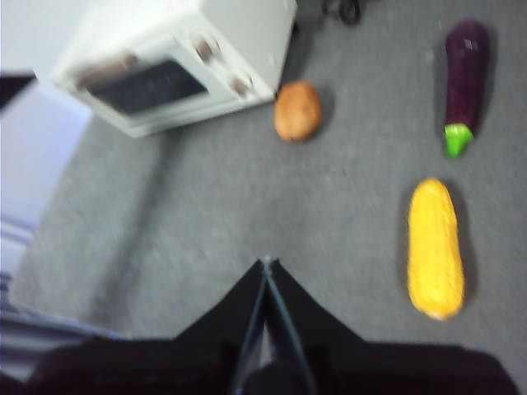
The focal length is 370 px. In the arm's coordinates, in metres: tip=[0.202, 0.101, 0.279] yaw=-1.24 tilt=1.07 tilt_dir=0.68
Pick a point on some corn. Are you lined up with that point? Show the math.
Corn: pixel (436, 281)
Where the gripper would land if lowered vertically: (430, 376)
Error right in the picture ≈ 0.028 m
Error up in the picture ≈ 0.066 m
Picture right, in the arm's axes = (cos(yaw), sin(yaw)) = (cos(-1.24), sin(-1.24)) = (0.325, -0.946)
Picture up, in the arm's axes = (-sin(yaw), cos(yaw)) = (0.946, 0.325)
Move = error right * picture right + error up * picture up = 0.028 * (0.325, -0.946) + 0.066 * (0.946, 0.325) = (0.072, -0.005) m
Goal = tip + move = (0.202, 0.101) + (0.072, -0.005) = (0.274, 0.096) m
Length of the move = sqrt(0.072^2 + (-0.005)^2) = 0.072 m
Lined up (within 0.02 m)? 0.072 >= 0.02, so no
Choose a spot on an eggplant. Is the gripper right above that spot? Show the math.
Eggplant: pixel (467, 44)
Where the gripper would land if lowered vertically: (430, 376)
Error right in the picture ≈ 0.119 m
Error up in the picture ≈ 0.303 m
Picture right, in the arm's axes = (cos(yaw), sin(yaw)) = (cos(-1.24), sin(-1.24)) = (0.325, -0.946)
Picture up, in the arm's axes = (-sin(yaw), cos(yaw)) = (0.946, 0.325)
Move = error right * picture right + error up * picture up = 0.119 * (0.325, -0.946) + 0.303 * (0.946, 0.325) = (0.325, -0.014) m
Goal = tip + move = (0.202, 0.101) + (0.325, -0.014) = (0.527, 0.087) m
Length of the move = sqrt(0.325^2 + (-0.014)^2) = 0.325 m
Lined up (within 0.02 m)? 0.325 >= 0.02, so no
